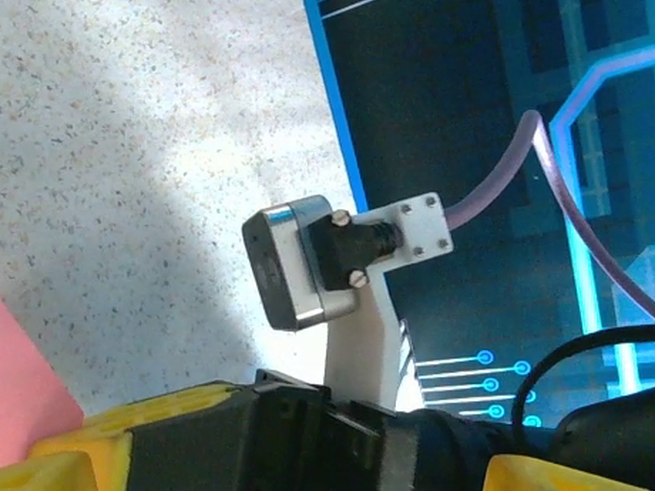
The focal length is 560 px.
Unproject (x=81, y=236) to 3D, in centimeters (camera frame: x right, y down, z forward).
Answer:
(-10.5, -0.4, 22.9)

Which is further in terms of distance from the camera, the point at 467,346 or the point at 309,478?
the point at 467,346

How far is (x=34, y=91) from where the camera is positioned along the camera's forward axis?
221mm

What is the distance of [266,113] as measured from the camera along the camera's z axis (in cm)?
43.2

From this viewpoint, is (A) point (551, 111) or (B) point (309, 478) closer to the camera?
(B) point (309, 478)

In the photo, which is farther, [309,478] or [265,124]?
[265,124]

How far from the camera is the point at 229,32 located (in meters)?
0.400

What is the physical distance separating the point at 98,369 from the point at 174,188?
0.113m

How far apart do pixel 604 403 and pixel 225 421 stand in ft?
0.374

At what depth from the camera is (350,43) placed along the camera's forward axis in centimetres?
64.3

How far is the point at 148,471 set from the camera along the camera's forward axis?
0.143 metres

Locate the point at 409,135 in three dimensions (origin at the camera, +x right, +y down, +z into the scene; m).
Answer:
(0.091, -0.123, 0.647)

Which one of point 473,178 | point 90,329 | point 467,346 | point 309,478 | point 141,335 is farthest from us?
point 467,346

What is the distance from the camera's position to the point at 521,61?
1.952 ft

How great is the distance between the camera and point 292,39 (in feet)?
1.698

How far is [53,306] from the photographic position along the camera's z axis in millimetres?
208

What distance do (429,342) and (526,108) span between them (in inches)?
11.39

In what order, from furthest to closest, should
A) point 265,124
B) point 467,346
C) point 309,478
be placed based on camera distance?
point 467,346, point 265,124, point 309,478

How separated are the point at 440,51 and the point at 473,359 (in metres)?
0.356

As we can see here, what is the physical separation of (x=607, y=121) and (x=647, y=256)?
145mm

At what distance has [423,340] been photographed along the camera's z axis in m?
0.698

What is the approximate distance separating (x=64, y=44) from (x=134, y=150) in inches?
2.21

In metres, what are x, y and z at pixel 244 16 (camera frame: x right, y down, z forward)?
(-0.064, -0.173, 0.426)
